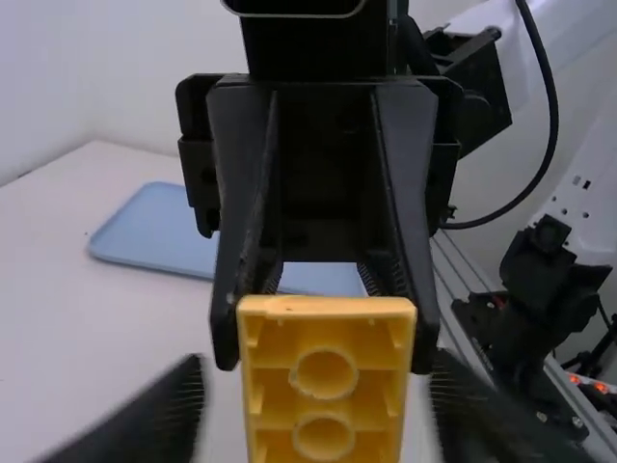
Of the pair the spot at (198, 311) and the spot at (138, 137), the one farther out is the spot at (138, 137).
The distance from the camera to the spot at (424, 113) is 11 centimetres.
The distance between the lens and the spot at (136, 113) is 81 centimetres.
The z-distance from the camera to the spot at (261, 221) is 9 centimetres.
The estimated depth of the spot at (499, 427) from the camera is 6 centimetres.
